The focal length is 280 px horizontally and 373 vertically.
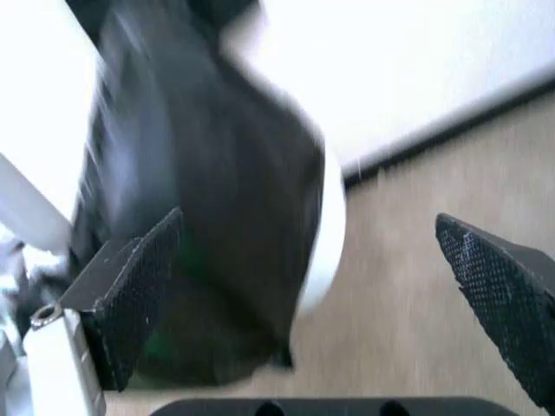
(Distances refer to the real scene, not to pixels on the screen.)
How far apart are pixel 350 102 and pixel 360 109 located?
0.027 m

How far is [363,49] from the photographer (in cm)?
56.4

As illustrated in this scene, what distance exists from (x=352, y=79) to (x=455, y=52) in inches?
8.22

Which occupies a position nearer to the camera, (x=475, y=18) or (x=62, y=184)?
(x=475, y=18)

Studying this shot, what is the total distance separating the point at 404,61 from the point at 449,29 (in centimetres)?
8.8

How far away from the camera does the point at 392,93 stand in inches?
24.11

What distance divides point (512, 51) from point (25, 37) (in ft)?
3.201

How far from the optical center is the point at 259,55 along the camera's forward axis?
570mm

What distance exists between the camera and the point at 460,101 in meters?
0.623

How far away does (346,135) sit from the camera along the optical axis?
66.8 cm

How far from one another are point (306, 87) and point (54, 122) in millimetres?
580

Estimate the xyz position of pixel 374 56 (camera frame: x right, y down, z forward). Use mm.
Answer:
(205, -233, 571)

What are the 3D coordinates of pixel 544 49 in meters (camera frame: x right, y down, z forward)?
(0.551, -0.243, 0.566)

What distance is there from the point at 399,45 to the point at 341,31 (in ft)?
0.400

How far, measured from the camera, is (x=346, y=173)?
720 mm

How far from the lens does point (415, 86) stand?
60.3cm

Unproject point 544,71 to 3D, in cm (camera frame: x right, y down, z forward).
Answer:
(57.2, -21.8, 58.7)

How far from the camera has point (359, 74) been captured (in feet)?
1.938

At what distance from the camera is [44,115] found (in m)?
0.631
